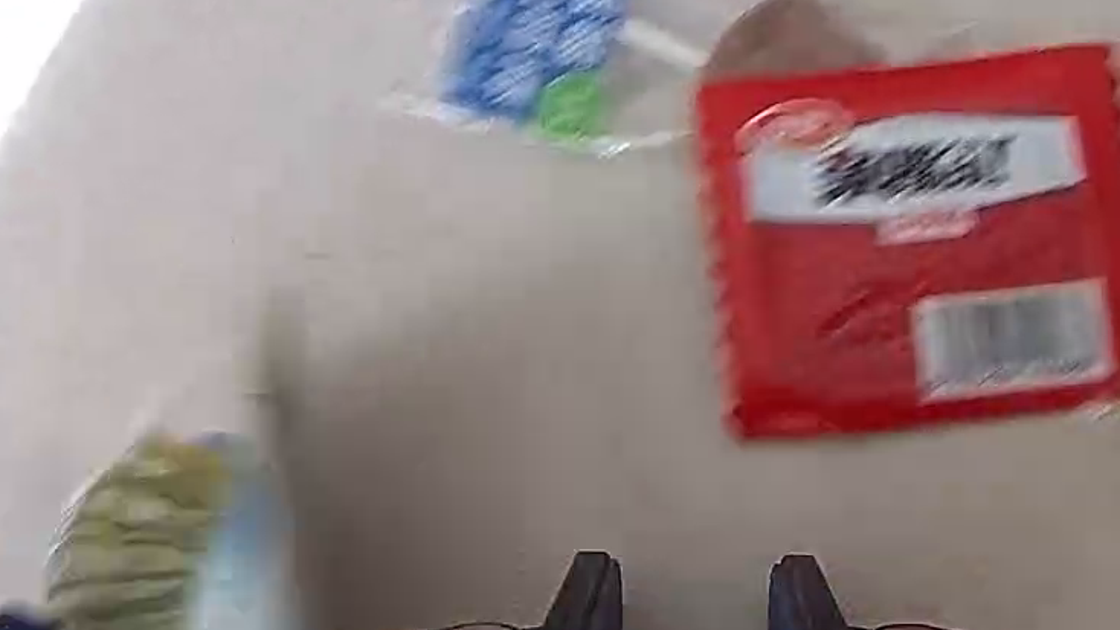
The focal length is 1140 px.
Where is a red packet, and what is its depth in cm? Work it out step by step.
Position in the image: (930, 240)
Opposite edges: (910, 66), (950, 419)
Size in the image = √((950 - 910)² + (419 - 66)²) = 355 px
Actual size ≈ 5.7 cm
Distance from the camera = focal length × actual size / size in the image = 1140 × 5.7 / 355 = 18.3 cm
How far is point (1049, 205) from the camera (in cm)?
17.2
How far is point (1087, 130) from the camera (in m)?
0.174
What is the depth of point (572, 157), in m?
0.203
